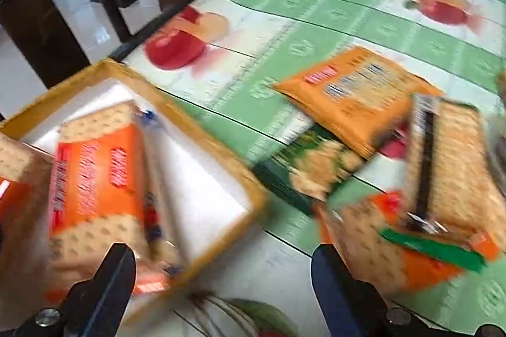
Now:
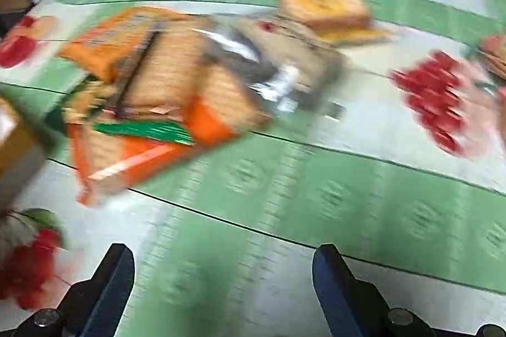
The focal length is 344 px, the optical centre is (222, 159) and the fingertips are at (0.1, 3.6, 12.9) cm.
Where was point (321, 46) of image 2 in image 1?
out of view
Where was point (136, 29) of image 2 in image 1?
[383, 89]
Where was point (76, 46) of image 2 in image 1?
[307, 87]
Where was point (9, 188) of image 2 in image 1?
[214, 267]
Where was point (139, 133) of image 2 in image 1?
[436, 253]
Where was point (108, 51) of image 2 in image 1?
[360, 112]
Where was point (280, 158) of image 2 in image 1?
out of view
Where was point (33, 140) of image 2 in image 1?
[264, 213]
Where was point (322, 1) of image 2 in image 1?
out of view
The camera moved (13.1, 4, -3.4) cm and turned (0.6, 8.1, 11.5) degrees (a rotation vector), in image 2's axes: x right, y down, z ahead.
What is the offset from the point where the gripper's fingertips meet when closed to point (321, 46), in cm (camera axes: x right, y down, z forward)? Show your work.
Match in image 1: out of view, so can't triangulate
Estimated depth ≈ 18.4 cm
Right of the camera ≈ 5.7 cm
Down from the camera ≈ -6.5 cm
From the fingertips = (right, down, depth) - fingertips = (5.7, -6.5, 18.4) - (0.1, 3.6, 12.9) = (5.6, -10.1, 5.5) cm
Would closing now pinch that exact spot? no
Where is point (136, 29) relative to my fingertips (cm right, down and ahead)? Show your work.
Match in image 1: (383, 89)
Lens distortion: too large to triangulate
Estimated depth ≈ 24.7 cm
Right of the camera ≈ -6.7 cm
Down from the camera ≈ -10.1 cm
From the fingertips = (right, down, depth) - fingertips = (-6.7, -10.1, 24.7) - (0.1, 3.6, 12.9) = (-6.8, -13.7, 11.8) cm
Would closing now pinch that exact spot? no
